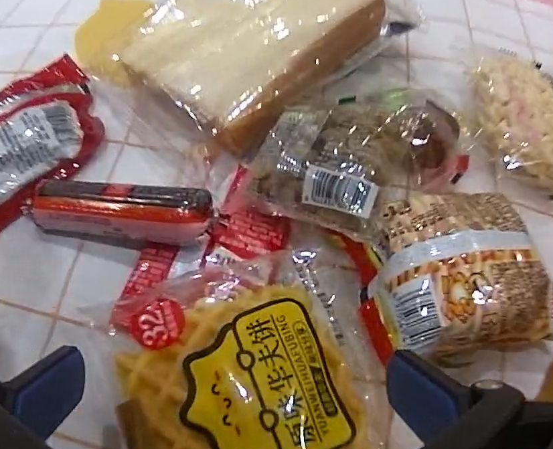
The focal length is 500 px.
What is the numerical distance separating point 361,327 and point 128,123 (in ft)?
0.52

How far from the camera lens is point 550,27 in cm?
32.3

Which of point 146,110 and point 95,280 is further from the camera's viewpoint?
point 146,110

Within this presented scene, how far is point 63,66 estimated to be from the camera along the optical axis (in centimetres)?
26.5

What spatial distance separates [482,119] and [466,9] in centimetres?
13.9

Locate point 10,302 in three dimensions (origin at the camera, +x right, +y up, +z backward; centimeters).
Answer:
(-11.9, -3.5, -20.0)

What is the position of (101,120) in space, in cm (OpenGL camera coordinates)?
(-9.3, 5.6, -25.3)

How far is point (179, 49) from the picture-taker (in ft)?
0.78

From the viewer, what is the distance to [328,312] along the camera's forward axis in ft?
0.66

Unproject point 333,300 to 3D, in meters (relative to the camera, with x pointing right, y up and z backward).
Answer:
(0.024, -0.031, -0.206)

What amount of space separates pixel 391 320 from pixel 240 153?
0.333 feet

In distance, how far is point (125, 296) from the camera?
199 mm

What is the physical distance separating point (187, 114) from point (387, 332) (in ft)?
0.42

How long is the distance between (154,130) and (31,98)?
0.07 meters

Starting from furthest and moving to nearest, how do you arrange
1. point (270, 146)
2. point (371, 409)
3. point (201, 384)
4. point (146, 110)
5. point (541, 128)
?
point (146, 110), point (541, 128), point (270, 146), point (371, 409), point (201, 384)

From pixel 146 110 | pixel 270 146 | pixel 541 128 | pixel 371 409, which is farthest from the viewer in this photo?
pixel 146 110

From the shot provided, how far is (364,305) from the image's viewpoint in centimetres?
18.7

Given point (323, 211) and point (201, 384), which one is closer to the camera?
point (201, 384)

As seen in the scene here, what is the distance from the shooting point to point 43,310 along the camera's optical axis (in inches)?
7.88

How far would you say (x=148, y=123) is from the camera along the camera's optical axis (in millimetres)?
255

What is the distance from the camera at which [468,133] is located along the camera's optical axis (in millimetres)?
236

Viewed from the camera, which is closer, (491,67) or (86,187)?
(86,187)

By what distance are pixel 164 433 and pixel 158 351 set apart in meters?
0.03
